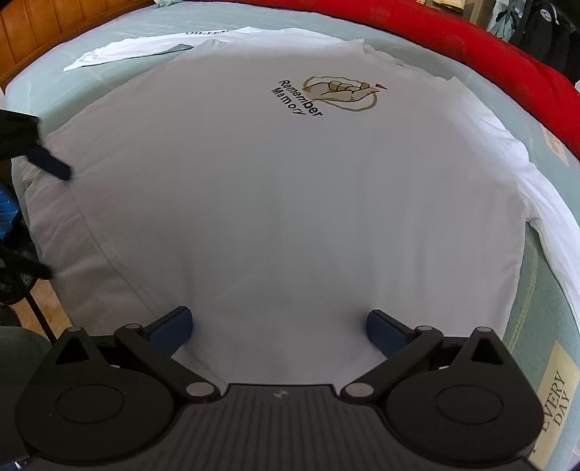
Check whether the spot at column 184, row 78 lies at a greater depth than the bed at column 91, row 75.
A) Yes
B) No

B

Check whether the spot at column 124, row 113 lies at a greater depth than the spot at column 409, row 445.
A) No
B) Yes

B

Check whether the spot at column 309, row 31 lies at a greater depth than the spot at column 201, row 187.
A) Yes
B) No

A

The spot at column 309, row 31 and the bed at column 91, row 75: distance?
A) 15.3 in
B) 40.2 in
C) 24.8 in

A

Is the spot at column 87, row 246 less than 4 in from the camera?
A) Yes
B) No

B

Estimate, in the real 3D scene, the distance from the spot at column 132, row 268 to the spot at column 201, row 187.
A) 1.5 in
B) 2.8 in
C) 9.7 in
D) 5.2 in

B

